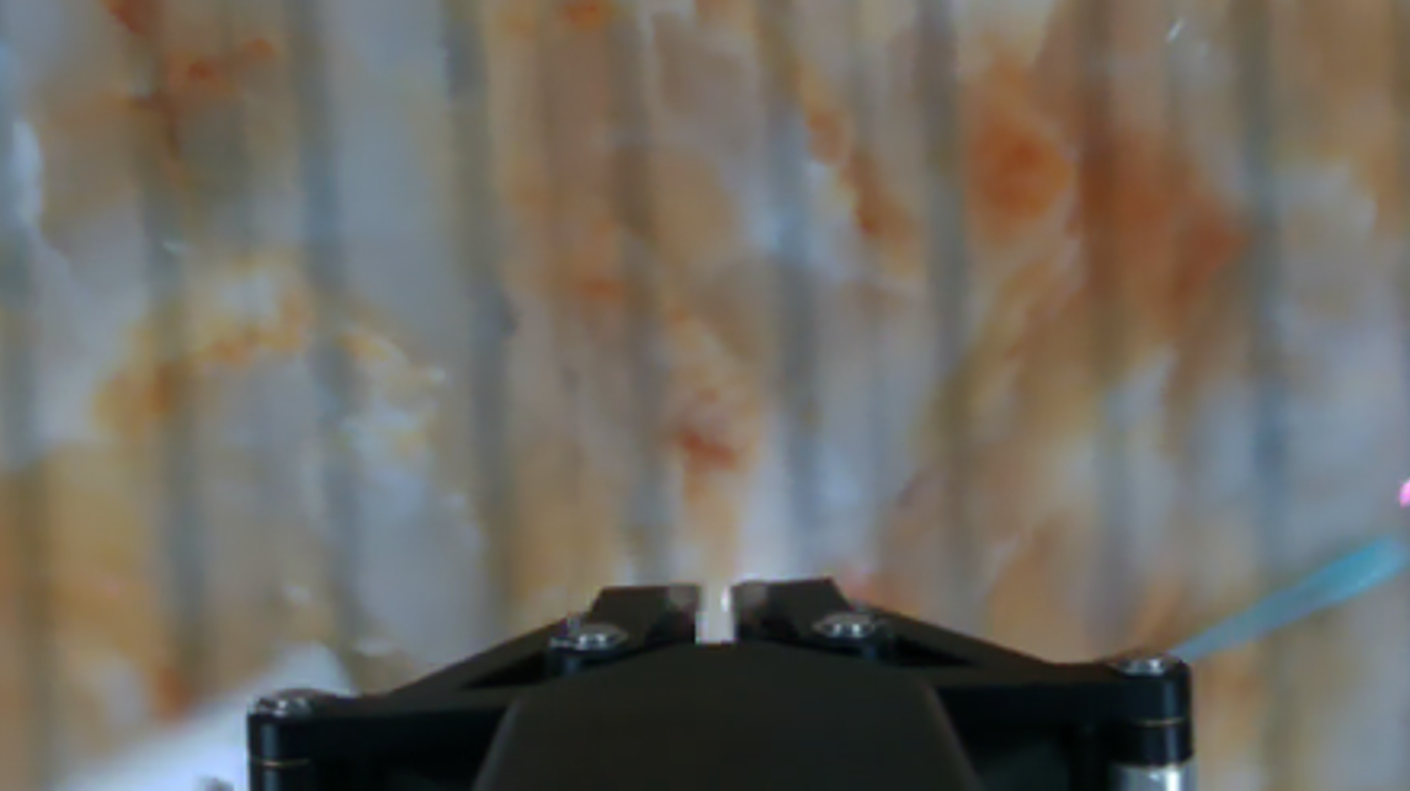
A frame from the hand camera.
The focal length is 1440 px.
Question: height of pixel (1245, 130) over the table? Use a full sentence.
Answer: Pixel (1245, 130) is 0.0in above the table.

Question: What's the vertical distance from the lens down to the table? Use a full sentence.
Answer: The camera is 14.8in above the table.

